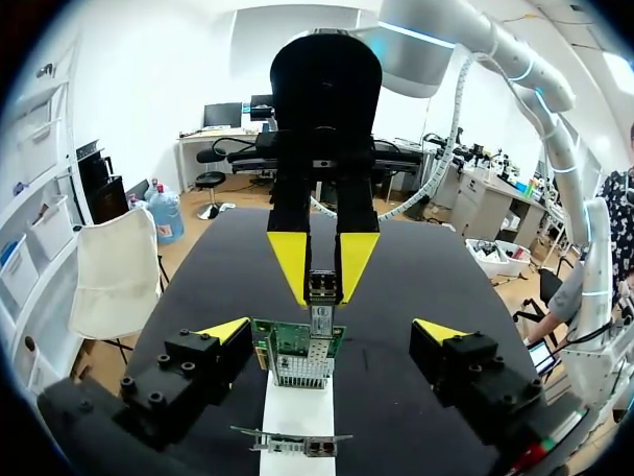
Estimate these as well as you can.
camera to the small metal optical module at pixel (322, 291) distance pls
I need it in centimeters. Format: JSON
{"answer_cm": 11.2}
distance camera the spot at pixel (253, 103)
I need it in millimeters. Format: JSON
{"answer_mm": 2261}
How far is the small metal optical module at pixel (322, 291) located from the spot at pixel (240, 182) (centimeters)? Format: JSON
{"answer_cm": 298.6}
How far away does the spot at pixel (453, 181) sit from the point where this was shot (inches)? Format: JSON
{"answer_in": 76.6}
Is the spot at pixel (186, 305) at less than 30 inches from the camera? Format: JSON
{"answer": true}
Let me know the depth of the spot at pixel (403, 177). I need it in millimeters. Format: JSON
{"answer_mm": 2693}
